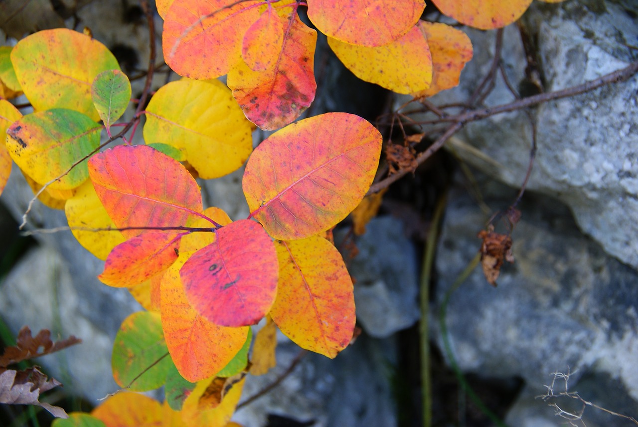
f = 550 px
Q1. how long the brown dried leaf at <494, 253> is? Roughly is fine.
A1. Looks like 3 centimetres.

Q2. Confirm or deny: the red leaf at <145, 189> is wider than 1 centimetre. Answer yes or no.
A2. Yes.

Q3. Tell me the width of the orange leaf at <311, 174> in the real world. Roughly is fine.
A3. I'd estimate 4 centimetres.

